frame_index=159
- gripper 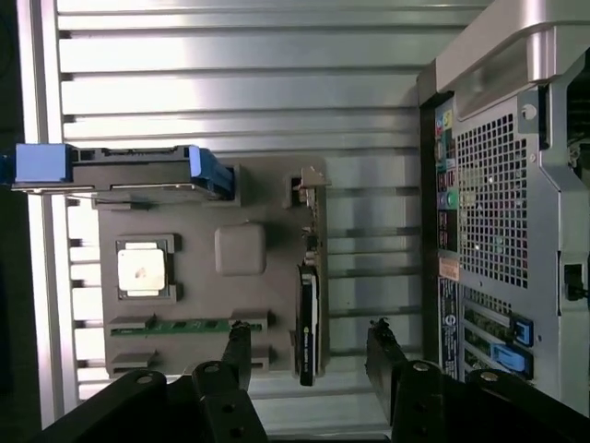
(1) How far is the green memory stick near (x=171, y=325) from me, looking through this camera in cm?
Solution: 33.7
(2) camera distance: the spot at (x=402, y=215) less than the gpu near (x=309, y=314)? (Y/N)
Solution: N
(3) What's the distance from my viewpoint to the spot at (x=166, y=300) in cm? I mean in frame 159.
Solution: 33.8
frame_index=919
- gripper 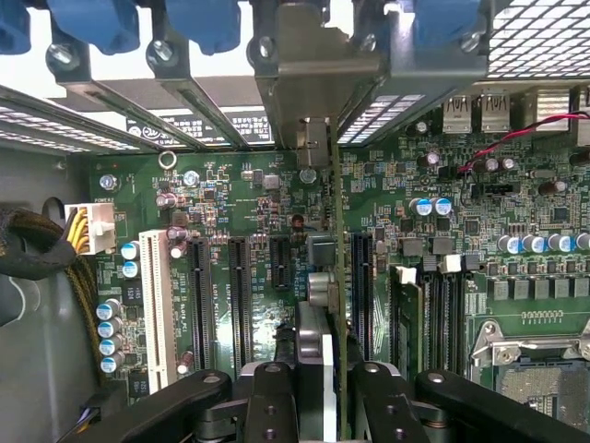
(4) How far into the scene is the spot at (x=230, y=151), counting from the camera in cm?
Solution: 18.1
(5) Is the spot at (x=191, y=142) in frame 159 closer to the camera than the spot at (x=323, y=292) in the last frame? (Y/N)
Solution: N
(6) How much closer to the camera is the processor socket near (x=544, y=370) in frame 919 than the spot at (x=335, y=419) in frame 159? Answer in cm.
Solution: 18.0
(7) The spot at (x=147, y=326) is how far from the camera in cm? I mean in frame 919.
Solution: 17.4
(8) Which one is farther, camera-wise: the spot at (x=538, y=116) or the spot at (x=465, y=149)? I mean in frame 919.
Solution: spot at (x=465, y=149)
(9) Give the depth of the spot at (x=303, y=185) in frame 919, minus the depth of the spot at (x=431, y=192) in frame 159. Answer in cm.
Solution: -16.0
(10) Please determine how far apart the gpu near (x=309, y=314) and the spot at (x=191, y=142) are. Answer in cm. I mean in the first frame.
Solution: 20.0
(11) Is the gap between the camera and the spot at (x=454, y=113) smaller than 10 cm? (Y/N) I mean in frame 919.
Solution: N
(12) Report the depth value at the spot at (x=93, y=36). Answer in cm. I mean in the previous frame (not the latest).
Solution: 34.8
